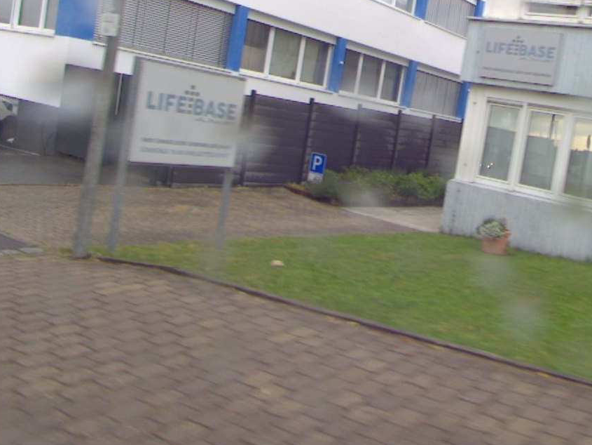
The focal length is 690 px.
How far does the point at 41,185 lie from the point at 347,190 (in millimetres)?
5993

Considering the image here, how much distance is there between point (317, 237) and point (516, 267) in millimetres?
2946

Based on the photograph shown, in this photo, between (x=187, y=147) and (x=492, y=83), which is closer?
(x=187, y=147)

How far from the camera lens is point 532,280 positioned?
28.0 ft

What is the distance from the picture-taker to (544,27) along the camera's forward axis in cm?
1176

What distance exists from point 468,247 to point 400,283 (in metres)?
4.30

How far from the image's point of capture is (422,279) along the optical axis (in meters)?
8.02

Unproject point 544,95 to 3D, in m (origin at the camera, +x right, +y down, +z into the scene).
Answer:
(4.52, -2.20, 11.96)

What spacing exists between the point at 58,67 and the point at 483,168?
9.33 m

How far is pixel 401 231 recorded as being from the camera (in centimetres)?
1266

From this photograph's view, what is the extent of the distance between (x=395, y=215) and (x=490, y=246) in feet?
12.6

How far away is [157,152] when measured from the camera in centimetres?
748

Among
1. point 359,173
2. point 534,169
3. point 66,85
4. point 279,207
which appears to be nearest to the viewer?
point 534,169

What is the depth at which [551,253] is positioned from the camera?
11.9 m

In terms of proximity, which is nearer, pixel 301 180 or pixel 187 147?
pixel 187 147

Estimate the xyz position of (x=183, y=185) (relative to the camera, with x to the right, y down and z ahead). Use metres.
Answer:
(-2.12, -0.70, 13.81)

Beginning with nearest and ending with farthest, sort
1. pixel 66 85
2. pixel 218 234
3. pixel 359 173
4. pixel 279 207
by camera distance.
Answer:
pixel 218 234 → pixel 279 207 → pixel 66 85 → pixel 359 173

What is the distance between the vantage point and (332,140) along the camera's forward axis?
54.4 feet

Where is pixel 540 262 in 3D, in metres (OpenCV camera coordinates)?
(3.94, 0.64, 10.79)

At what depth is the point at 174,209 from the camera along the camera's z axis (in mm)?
11197

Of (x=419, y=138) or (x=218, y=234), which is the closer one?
(x=218, y=234)

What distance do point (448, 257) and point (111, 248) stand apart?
459 centimetres

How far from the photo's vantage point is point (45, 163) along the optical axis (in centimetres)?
1448
